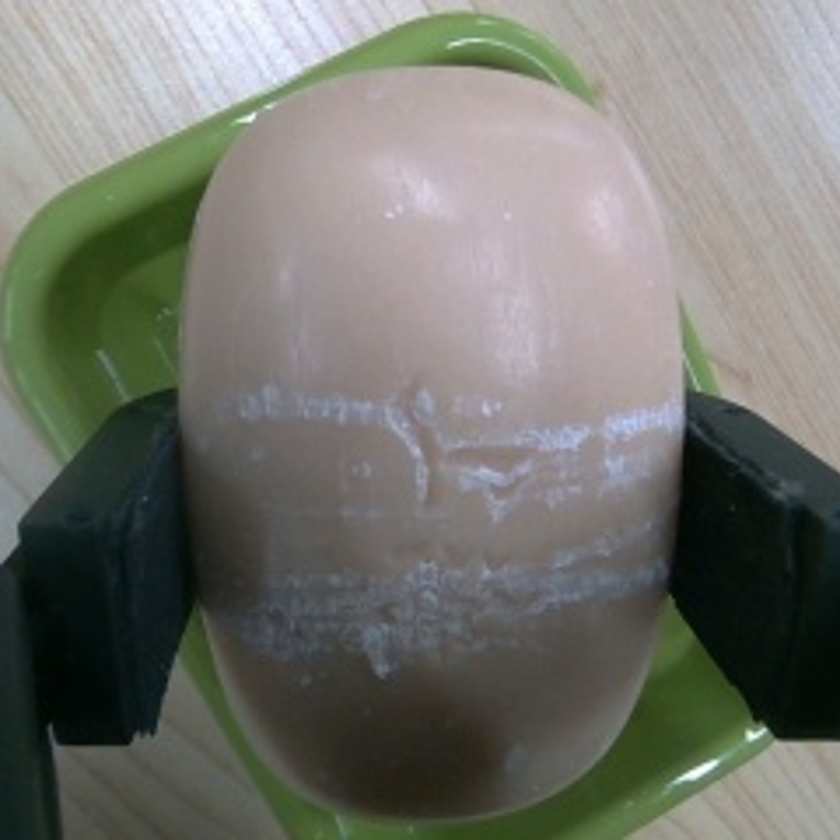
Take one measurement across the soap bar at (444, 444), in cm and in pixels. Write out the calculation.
Physical span ≈ 5.4 cm
Opposite edges: (183, 444), (680, 444)
Apparent span = 680 − 183 = 497 px
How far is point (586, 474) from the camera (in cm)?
7.6
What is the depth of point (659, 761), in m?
0.135
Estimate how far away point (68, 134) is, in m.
0.134
